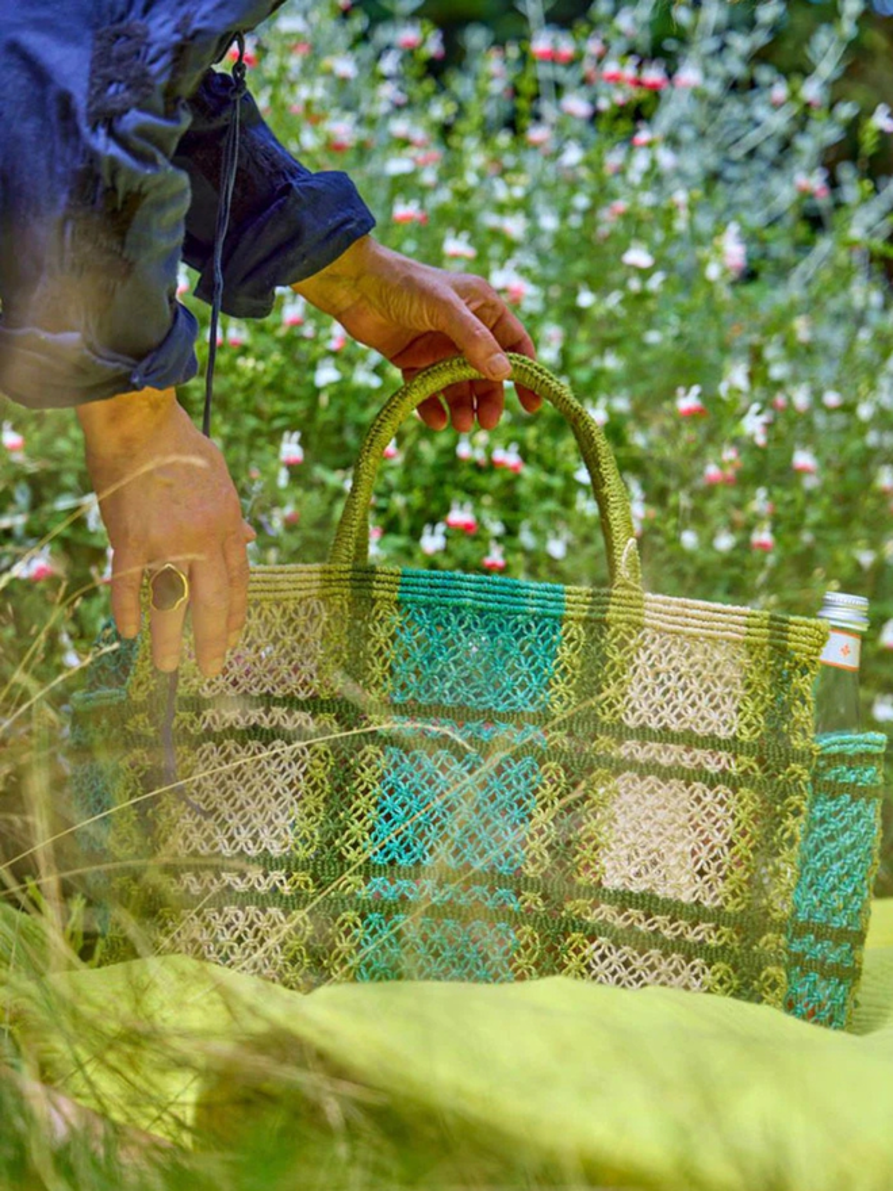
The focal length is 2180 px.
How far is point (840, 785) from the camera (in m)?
1.27
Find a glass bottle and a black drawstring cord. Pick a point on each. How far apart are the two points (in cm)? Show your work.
Glass bottle: pixel (840, 665), depth ≈ 132.3 cm
Black drawstring cord: pixel (210, 368), depth ≈ 125.1 cm
Gap in the image plane ≈ 41.3 cm
Depth gap = 132.3 - 125.1 = 7.2 cm
Straight-line distance = √(gap in the image plane² + depth gap²) = √(41.3² + 7.2²) = 41.9 cm
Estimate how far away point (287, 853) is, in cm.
126.2
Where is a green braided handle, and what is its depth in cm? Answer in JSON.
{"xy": [545, 389], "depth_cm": 132.8}
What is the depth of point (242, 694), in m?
1.28
